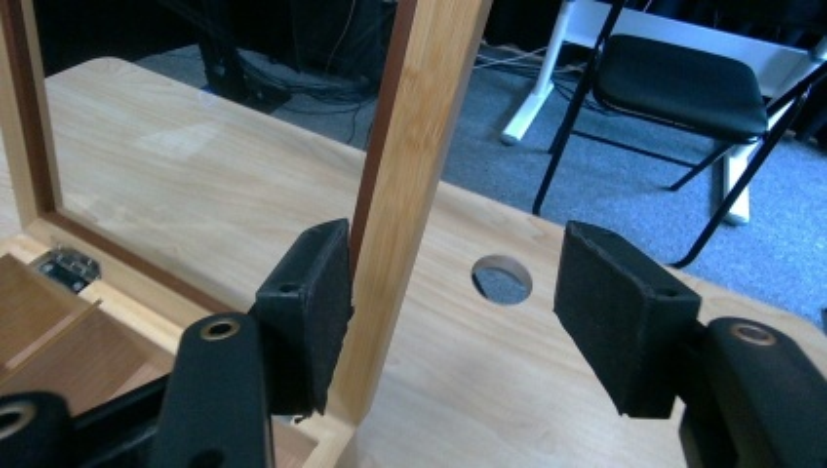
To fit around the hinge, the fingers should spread 0.018 m.
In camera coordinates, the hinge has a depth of 0.231 m.
